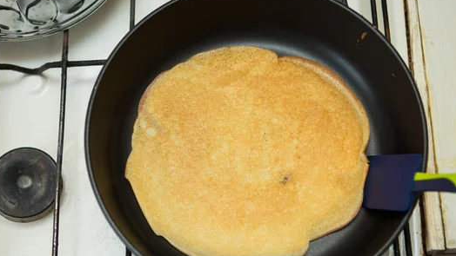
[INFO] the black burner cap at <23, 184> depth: 63.1 centimetres
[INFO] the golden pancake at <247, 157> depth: 62.7 centimetres
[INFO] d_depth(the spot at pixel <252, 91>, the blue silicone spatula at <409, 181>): 9.6 centimetres
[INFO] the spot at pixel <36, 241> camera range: 63.0 centimetres
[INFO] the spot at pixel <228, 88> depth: 64.9 centimetres
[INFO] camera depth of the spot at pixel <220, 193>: 62.0 centimetres
